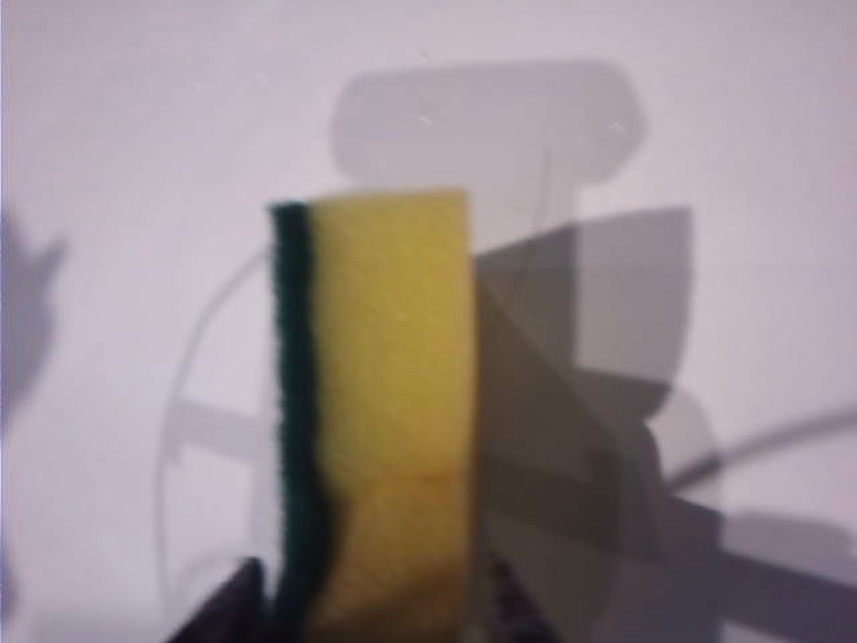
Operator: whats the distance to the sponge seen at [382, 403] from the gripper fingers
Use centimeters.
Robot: 2.5 centimeters
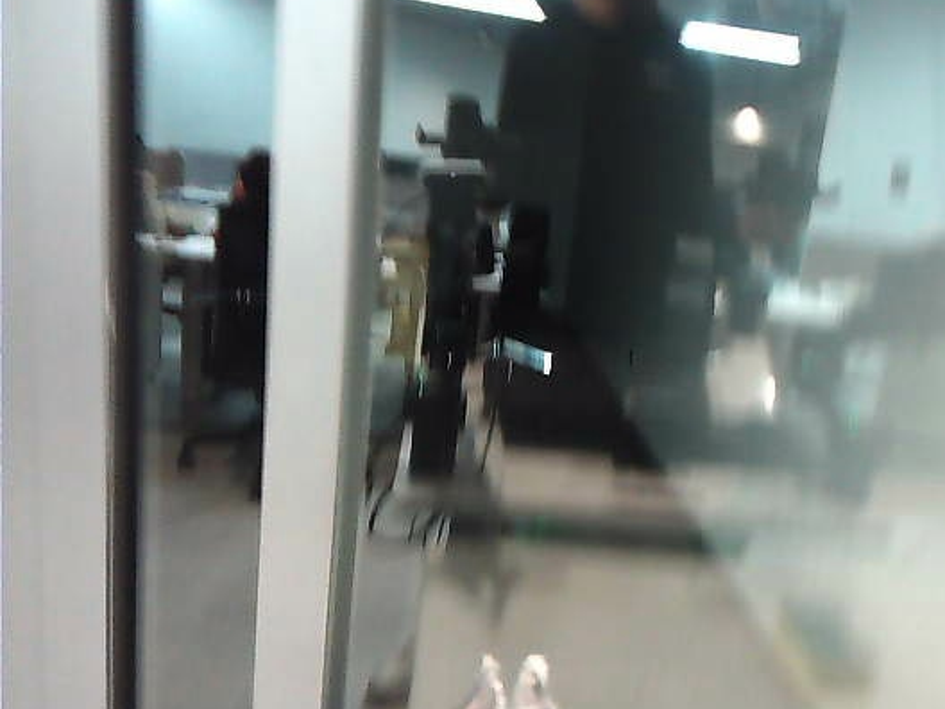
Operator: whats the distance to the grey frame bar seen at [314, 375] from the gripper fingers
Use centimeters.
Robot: 33.0 centimeters
